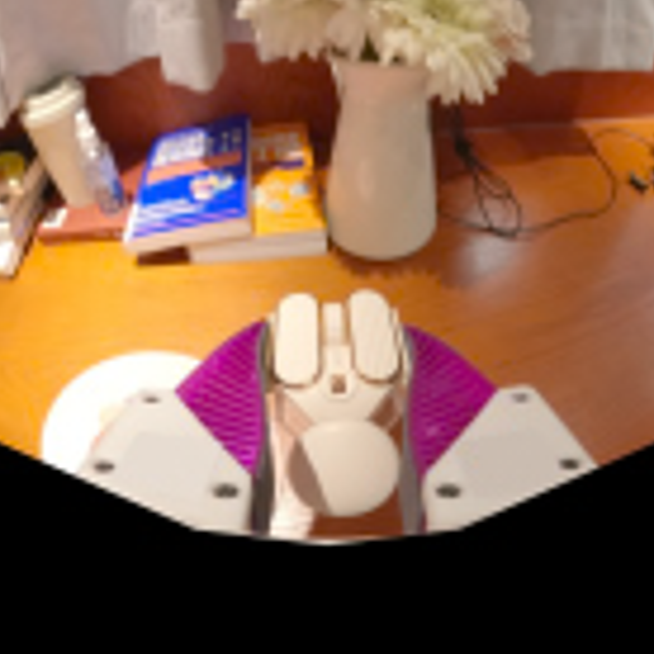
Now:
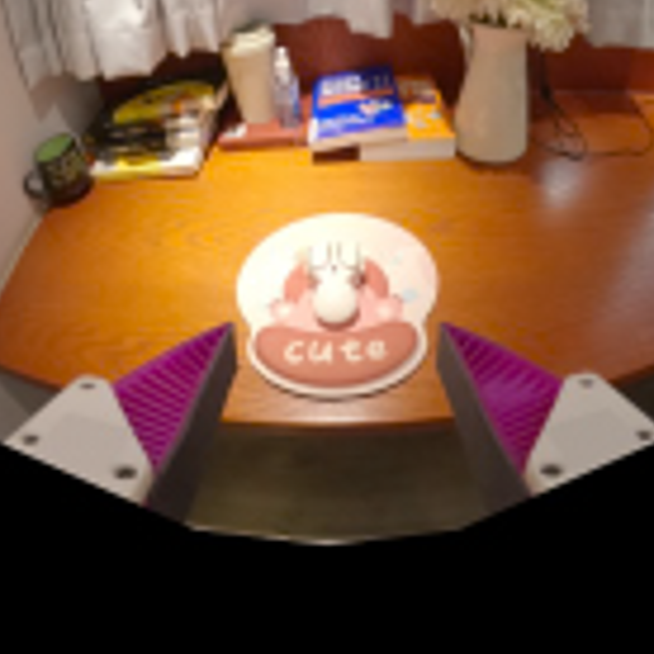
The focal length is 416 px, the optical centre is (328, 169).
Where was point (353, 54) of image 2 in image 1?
[194, 104]
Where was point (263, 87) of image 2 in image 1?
[72, 163]
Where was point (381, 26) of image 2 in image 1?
[196, 71]
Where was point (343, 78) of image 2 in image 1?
[186, 137]
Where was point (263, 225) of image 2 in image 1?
[68, 360]
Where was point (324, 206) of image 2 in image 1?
[140, 336]
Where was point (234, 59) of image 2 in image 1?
[33, 129]
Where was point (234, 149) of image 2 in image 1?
[54, 242]
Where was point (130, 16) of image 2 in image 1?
out of view
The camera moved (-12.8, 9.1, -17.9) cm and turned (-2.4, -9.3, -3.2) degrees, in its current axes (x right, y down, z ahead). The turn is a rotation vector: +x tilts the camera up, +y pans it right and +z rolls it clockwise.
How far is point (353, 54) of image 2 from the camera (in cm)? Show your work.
Same point in image 1: (194, 104)
Lens distortion: small
Without the rotation = (194, 104) rotated by (2.4, 9.3, 3.2) degrees = (269, 83)
Disparity in x = 269 - 353 = -84 px
Pixels from centre = 269 - 328 = -59 px
Depth = (focal length * move right - pixels from centre * move ahead) / disparity = (416 * (-12.8) - (-59) * (-17.9)) / (-84) = (-5324.8 - 1056.1) / (-84) = -6380.9 / (-84) = 76.0 cm
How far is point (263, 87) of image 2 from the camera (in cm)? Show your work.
Same point in image 1: (72, 163)
Lens distortion: too large to triangulate
Depth ~ 65.8 cm
